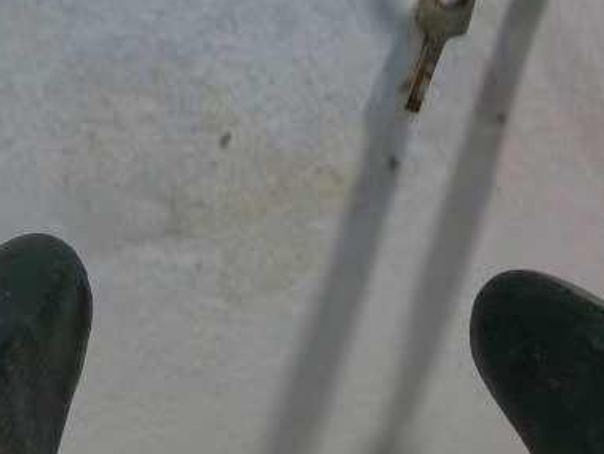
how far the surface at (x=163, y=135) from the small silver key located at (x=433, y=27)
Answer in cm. 9.8 cm.
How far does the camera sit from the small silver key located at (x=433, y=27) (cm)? 21.8 cm.
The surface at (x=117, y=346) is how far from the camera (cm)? 19.5 cm.
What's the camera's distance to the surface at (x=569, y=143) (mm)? 286 mm.
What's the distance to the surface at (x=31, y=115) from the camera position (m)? 0.156 m.
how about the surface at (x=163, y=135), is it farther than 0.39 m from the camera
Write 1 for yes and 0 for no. 0
